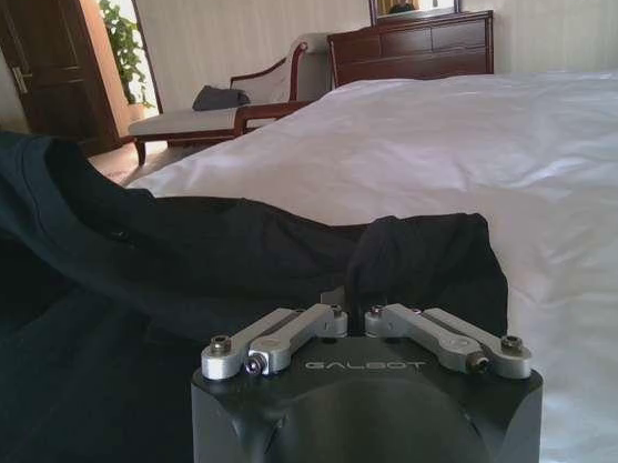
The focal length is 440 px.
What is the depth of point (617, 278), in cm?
30.1
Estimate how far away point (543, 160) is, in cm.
58.5
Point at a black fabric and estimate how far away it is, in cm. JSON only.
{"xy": [212, 97], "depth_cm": 385.1}
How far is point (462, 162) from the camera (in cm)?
62.3
